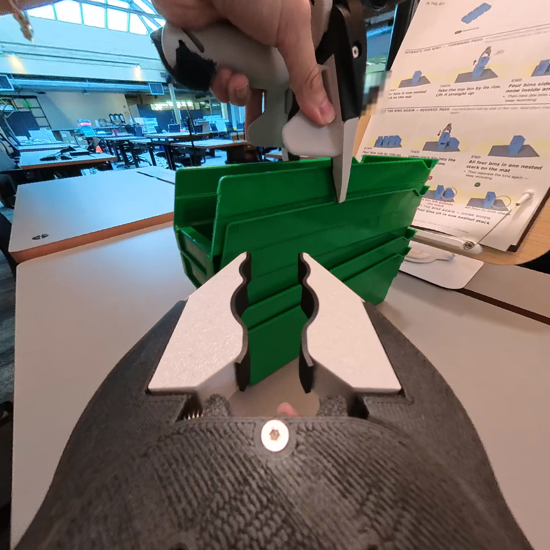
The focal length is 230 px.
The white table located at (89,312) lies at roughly 39.4 cm from the camera.
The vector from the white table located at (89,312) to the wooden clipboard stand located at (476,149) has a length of 66.5 cm.
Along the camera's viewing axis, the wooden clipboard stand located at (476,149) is 34.1 cm out.
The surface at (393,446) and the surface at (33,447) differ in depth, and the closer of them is the surface at (393,446).
